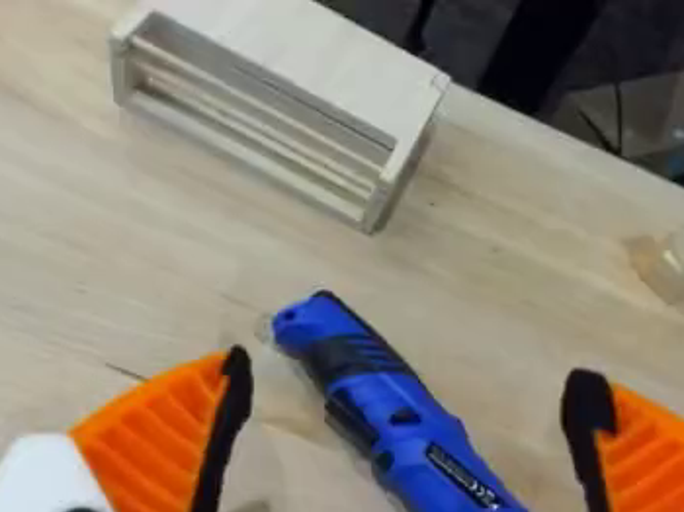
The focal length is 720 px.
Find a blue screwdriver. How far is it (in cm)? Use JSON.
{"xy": [417, 460], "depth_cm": 36.4}
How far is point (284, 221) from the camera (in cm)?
45.1
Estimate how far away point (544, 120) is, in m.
1.881
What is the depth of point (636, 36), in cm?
215.8
